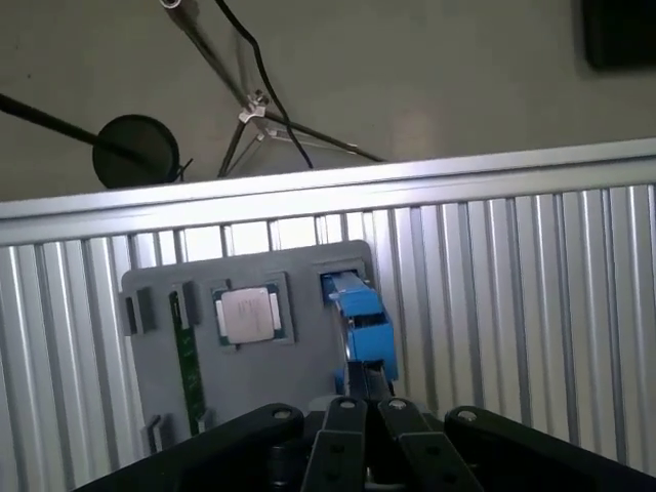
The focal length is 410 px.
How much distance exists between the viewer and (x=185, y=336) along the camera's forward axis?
316 mm

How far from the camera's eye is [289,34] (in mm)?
1128

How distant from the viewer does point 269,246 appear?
337 mm

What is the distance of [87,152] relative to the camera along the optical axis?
113.8 cm

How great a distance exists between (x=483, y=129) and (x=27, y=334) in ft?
3.71

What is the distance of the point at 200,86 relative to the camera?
112.7 centimetres

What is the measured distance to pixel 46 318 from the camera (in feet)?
1.11

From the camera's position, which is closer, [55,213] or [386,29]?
[55,213]

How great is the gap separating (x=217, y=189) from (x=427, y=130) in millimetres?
926

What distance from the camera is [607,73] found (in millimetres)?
1131

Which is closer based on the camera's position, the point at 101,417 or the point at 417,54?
the point at 101,417

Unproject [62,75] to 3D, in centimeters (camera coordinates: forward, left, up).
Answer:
(112.9, 74.7, 49.6)

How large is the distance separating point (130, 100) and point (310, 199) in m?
1.03

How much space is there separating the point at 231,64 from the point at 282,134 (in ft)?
0.84

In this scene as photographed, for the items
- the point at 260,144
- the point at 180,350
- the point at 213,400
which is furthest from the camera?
the point at 260,144

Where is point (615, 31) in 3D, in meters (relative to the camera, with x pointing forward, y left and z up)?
(1.081, -0.775, 0.593)

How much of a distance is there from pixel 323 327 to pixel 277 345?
0.133 ft

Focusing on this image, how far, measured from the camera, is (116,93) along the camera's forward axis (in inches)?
44.39

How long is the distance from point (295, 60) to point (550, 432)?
3.543 ft

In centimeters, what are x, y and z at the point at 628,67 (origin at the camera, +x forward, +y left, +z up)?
(112.5, -84.4, 51.7)

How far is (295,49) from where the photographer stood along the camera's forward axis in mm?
1128

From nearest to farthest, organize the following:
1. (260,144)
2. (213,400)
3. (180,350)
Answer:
(180,350) < (213,400) < (260,144)

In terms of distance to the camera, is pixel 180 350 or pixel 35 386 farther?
pixel 35 386
